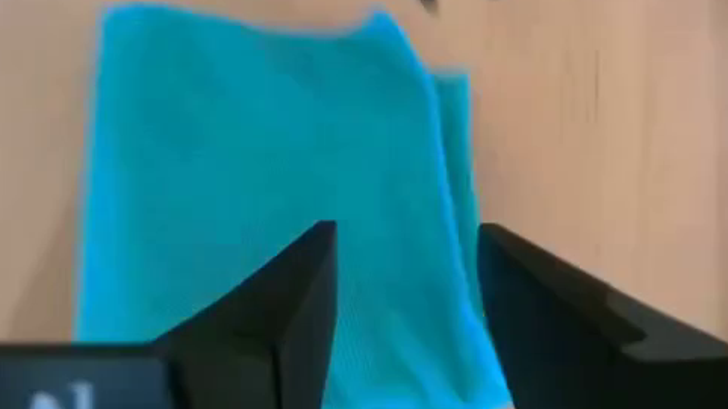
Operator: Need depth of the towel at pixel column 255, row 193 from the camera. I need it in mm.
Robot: 188 mm
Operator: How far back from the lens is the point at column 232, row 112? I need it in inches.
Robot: 7.6 in
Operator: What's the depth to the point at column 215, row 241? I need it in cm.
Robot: 18.0 cm
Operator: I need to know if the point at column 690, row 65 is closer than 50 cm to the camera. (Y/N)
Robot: Y
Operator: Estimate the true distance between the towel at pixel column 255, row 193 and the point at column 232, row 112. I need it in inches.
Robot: 1.3 in
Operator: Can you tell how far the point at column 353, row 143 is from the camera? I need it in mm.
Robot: 200 mm
